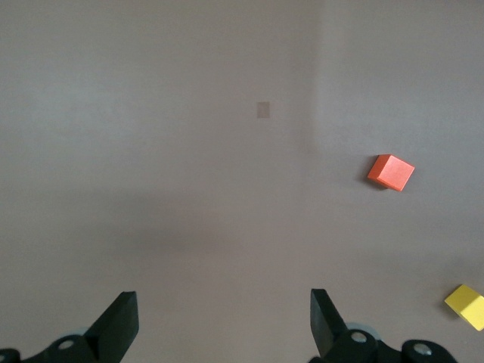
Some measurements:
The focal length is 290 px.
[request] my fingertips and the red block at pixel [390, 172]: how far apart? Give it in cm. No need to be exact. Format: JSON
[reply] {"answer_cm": 44}
